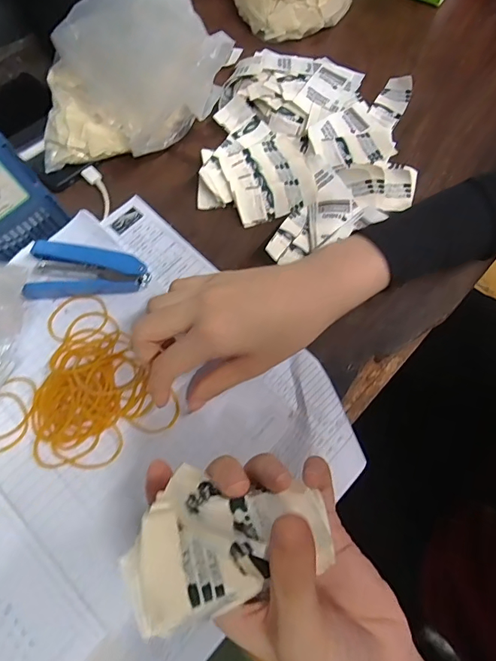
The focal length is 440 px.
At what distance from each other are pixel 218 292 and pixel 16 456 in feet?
0.58

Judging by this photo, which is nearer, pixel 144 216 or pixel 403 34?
pixel 144 216

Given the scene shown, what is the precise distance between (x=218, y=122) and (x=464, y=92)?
27.3 cm

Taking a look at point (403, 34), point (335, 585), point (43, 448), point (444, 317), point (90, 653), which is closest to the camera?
point (335, 585)

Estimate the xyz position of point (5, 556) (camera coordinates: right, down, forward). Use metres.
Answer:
(-0.148, 0.137, 0.312)

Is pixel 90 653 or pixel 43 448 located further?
pixel 43 448

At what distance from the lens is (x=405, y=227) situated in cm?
31.9

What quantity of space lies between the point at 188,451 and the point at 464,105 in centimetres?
44.2

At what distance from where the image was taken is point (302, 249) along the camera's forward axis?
389 mm

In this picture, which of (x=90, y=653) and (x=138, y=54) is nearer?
(x=90, y=653)

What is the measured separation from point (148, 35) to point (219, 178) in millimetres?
129

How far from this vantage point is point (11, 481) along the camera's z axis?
1.062 feet

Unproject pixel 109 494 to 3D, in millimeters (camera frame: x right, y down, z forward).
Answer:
(-90, 106, 322)

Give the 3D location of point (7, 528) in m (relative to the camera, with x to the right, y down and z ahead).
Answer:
(-0.149, 0.122, 0.316)

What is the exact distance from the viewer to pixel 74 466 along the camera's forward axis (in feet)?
1.07

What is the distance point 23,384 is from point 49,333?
41 millimetres

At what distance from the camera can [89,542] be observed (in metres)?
0.31

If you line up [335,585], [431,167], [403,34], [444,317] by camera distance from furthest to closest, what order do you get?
1. [403,34]
2. [431,167]
3. [444,317]
4. [335,585]

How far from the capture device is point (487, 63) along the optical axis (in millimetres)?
449

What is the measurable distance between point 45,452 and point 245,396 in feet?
0.46

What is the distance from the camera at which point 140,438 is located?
33.2cm

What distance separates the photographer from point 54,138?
42.3 cm

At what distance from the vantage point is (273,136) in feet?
1.40
